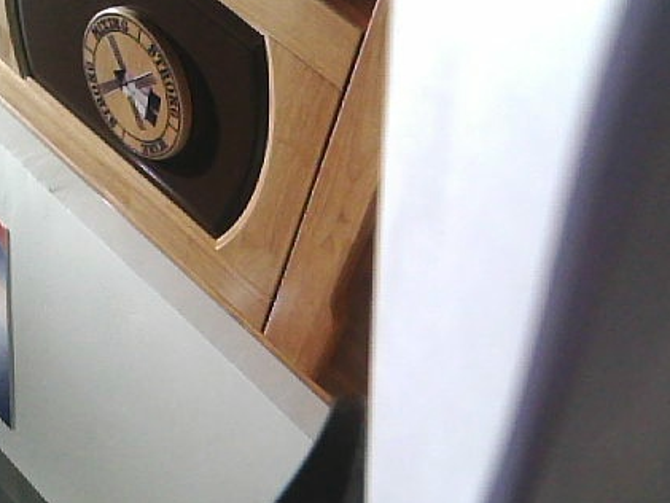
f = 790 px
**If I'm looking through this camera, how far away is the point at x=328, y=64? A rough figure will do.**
About 25 inches

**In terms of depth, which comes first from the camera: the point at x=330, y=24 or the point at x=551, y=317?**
The point at x=551, y=317

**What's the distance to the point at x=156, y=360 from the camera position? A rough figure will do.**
About 41 inches

